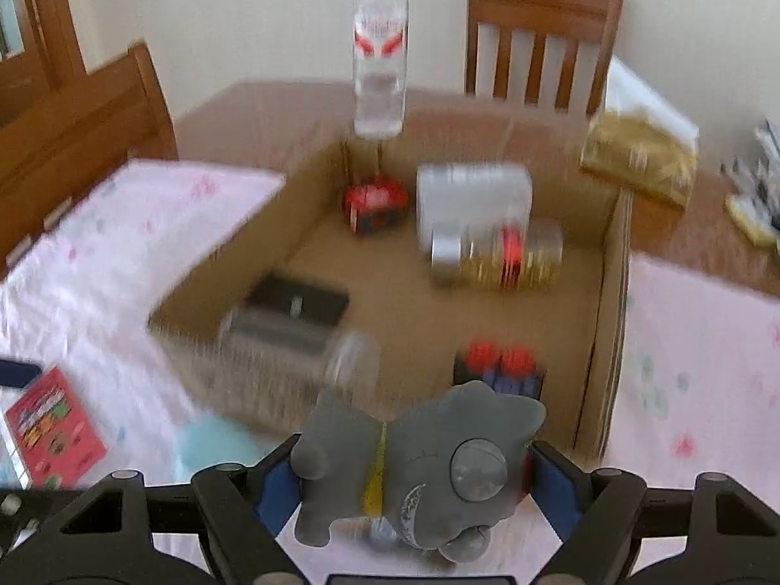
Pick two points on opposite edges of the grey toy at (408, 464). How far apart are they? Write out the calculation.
True size ≈ 6.0 cm
Endpoints: (291, 452), (522, 477)
Size in pixels = sqrt((522 - 291)^2 + (477 - 452)^2) = 232 px
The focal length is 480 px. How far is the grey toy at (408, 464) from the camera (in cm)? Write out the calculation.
Distance = focal length * true size / size in pixels = 480 * 6.0 / 232 = 12.4 cm
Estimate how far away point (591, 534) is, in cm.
6.9
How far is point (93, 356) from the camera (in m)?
0.314
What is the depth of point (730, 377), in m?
0.310
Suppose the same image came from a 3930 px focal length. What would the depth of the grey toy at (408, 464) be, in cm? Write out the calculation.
Distance = focal length * true size / size in pixels = 3930 * 6.0 / 232 = 101.6 cm
